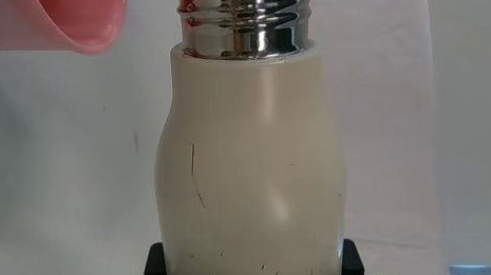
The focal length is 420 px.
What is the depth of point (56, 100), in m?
0.251
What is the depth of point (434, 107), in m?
0.533
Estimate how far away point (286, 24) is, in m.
0.116
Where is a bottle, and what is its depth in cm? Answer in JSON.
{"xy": [250, 181], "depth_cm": 11.9}
